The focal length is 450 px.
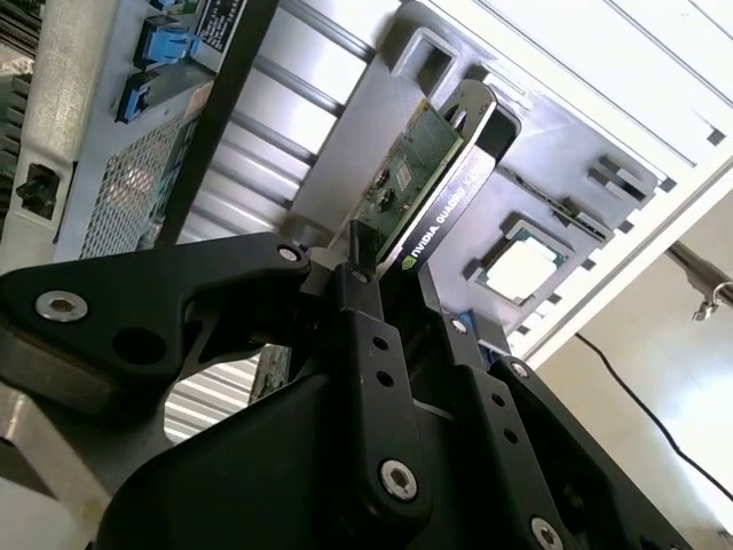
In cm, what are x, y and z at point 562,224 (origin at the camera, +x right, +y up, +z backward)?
(14.6, 3.7, -33.3)

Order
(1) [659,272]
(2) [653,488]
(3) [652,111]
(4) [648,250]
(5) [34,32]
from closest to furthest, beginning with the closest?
(5) [34,32] → (3) [652,111] → (4) [648,250] → (1) [659,272] → (2) [653,488]

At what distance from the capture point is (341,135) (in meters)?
0.31

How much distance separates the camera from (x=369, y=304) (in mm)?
106

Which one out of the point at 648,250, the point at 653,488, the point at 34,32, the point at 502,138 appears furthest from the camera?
the point at 653,488

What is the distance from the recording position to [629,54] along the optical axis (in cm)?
28.3

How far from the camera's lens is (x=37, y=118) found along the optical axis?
138 millimetres

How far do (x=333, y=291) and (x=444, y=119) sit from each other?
6.4cm

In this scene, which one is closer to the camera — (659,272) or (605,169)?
(605,169)

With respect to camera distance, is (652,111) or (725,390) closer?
(652,111)

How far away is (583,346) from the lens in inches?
62.72

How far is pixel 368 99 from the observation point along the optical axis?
0.966ft

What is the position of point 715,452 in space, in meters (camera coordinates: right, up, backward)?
(1.507, -0.766, -1.931)

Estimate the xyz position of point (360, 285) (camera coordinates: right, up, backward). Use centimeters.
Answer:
(-0.1, -0.3, -11.2)

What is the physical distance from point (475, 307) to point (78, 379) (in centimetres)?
34.3

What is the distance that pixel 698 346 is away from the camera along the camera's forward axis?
161.1 centimetres

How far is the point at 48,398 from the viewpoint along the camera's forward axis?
0.06m

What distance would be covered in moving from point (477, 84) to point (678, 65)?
9.65 inches

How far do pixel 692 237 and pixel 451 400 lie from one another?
1.54 m

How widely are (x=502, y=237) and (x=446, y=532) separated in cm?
29.9

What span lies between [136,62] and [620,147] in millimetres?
301

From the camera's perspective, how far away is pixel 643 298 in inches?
58.48

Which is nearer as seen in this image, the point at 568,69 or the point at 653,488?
the point at 568,69
